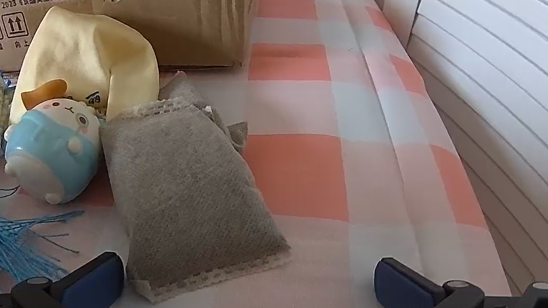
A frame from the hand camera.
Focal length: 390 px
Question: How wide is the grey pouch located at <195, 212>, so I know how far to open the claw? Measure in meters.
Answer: Around 0.056 m across.

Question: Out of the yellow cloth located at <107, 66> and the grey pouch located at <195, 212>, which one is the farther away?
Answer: The yellow cloth is further away.

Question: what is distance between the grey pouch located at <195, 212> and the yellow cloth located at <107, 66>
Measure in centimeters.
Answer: About 10.4 cm apart.

